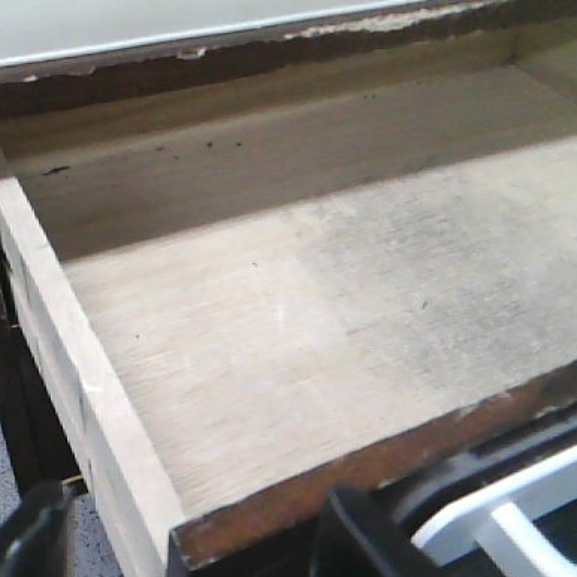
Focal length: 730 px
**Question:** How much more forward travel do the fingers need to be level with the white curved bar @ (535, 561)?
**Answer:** around 1.9 centimeters

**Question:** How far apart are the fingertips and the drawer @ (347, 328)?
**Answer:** around 18.3 centimeters

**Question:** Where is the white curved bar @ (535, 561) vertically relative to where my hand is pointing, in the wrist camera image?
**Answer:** 2.0 centimeters down

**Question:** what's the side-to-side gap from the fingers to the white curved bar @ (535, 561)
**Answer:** 6.5 centimeters right

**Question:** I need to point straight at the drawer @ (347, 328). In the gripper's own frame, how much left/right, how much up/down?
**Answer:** 6.1 centimeters right, 2.9 centimeters down

